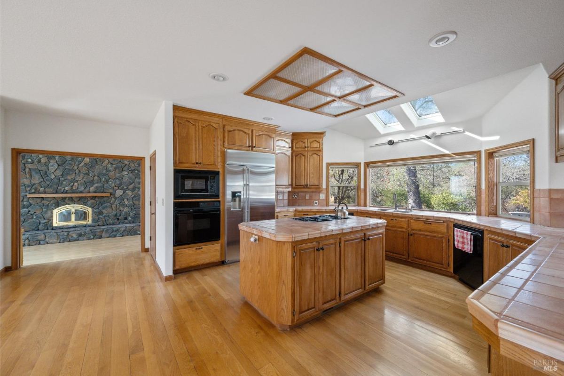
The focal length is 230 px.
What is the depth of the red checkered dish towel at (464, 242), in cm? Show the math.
Edge pixels: (454, 228), (472, 253)
True size ≈ 40.4 cm
Size in pixels = √((472 - 454)² + (253 - 228)²) = 31 px
Distance from the camera = focal length · true size / size in pixels = 230 · 40.4 / 31 = 299.7 cm
